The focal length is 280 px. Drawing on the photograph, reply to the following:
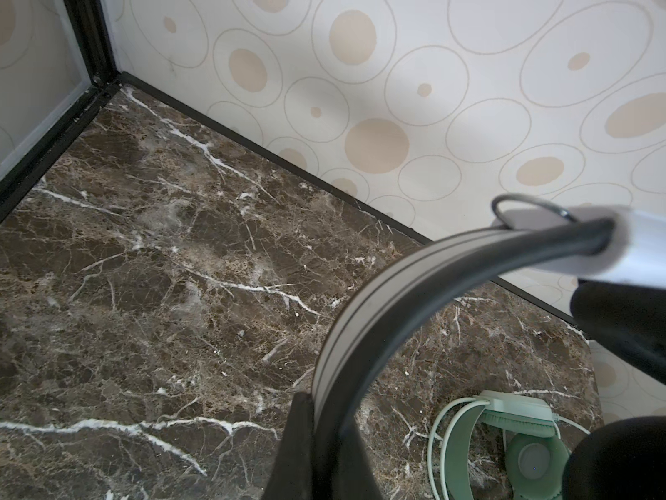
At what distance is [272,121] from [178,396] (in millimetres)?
394

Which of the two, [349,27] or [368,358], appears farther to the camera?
[349,27]

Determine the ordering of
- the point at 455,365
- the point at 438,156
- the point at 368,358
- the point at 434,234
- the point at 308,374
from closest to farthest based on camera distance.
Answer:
the point at 368,358 → the point at 308,374 → the point at 438,156 → the point at 455,365 → the point at 434,234

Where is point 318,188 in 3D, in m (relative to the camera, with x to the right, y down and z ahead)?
(-0.028, -0.104, 0.506)

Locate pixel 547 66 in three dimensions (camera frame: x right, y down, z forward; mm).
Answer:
(240, -193, 328)

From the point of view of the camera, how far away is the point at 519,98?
0.36 m

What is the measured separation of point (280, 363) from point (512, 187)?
449 millimetres

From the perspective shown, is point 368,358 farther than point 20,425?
No

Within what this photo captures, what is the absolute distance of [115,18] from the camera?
37.0 cm

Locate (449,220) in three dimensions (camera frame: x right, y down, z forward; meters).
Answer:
(0.232, -0.056, 0.575)

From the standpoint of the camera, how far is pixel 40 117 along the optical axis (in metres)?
0.37

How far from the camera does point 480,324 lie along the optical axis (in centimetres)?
57.9

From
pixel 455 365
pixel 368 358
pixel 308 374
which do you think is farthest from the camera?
pixel 455 365

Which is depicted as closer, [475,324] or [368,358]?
[368,358]

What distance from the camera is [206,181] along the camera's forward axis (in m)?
0.41

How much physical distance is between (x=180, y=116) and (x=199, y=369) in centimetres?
35.5

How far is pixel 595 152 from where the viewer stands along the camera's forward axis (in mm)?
401

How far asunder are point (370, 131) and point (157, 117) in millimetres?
328

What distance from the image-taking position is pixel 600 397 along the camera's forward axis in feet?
2.38

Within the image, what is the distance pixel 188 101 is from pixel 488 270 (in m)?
0.53

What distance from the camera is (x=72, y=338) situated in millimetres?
289

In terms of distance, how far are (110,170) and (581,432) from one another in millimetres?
959

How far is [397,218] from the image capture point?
595mm
